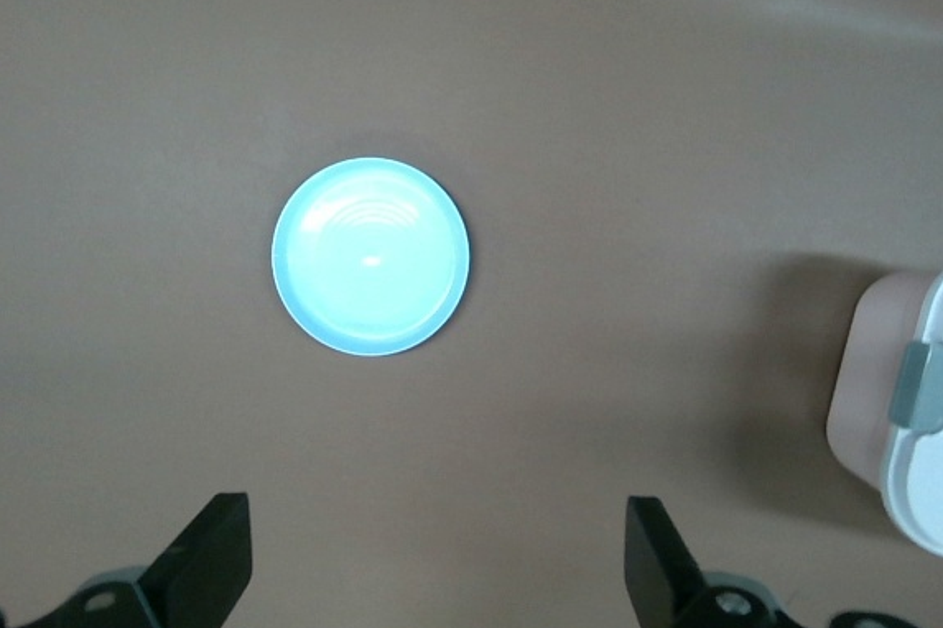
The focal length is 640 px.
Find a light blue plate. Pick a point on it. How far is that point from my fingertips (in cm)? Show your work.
Where the fingertips would meet: at (437, 532), depth ≈ 16.4 cm
Light blue plate: at (371, 239), depth ≈ 60.8 cm
Forward = object depth − fingertip depth = 60.8 − 16.4 = 44.4 cm
Right of the fingertips ≈ -9.1 cm
Down from the fingertips ≈ -11.2 cm
Straight-line distance = √(forward² + right² + down²) = √(44.4² + (-9.1)² + (-11.2)²) = 46.7 cm
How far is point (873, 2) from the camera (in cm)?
59.7
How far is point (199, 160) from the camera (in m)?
0.614
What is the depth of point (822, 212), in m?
0.608
